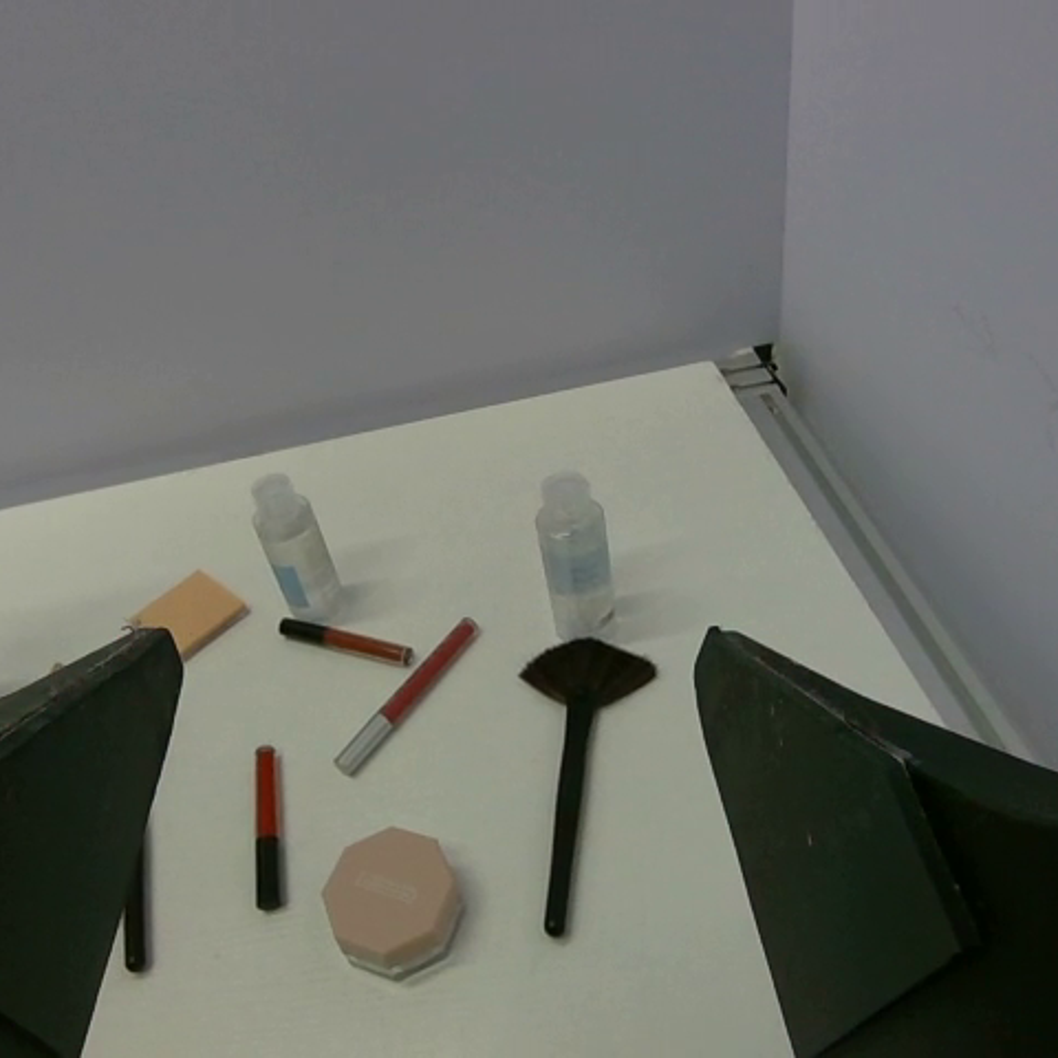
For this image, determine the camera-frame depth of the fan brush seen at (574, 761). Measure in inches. 18.8 in.
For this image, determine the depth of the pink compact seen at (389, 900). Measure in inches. 16.4 in.
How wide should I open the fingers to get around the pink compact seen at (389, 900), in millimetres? 65 mm.
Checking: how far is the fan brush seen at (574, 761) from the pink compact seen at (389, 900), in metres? 0.126 m.
